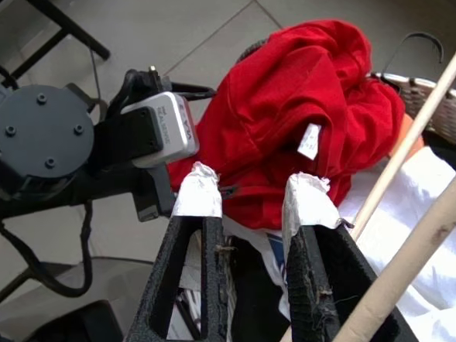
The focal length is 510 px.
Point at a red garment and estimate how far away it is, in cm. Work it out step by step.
Pixel: (298, 84)
Opposite edges: (234, 188), (370, 48)
Apparent size = √((370 − 234)² + (188 − 48)²) = 195 px
Physical size ≈ 18.9 cm
Depth = focal length × physical size ÷ apparent size = 510 × 18.9 ÷ 195 = 49.4 cm
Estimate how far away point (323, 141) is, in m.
0.436
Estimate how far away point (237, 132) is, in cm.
48.9
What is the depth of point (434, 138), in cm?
52.1
